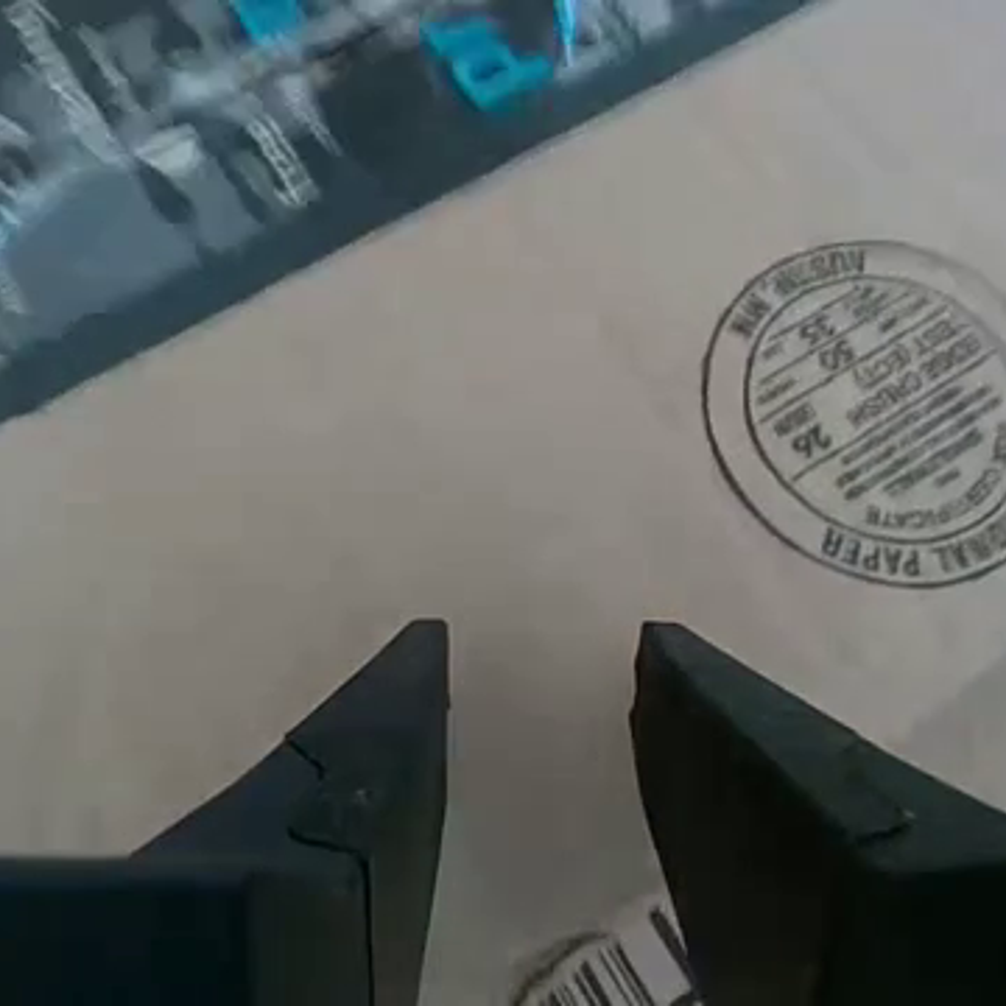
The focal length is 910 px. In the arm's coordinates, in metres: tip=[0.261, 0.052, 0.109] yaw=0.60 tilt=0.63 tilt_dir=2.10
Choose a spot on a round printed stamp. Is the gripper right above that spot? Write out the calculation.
Round printed stamp: at (920, 526)
Going straight down, the gripper lands at: (531, 670)
Offset right in the picture ≈ 0.058 m
Offset up in the picture ≈ 0.021 m
Picture right, in the arm's axes = (cos(yaw), sin(yaw)) = (cos(0.60), sin(0.60)) = (0.825, 0.565)
Picture up, in the arm's axes = (-sin(yaw), cos(yaw)) = (-0.565, 0.825)
Move = offset right × picture right + offset up × picture up = 0.058 × (0.825, 0.565) + 0.021 × (-0.565, 0.825) = (0.036, 0.050) m
Goal = tip + move = (0.261, 0.052) + (0.036, 0.050) = (0.297, 0.102) m
Length of the move = √(0.036² + 0.050²) = 0.062 m
Lined up (within 0.02 m)? 0.062 ≥ 0.02, so no
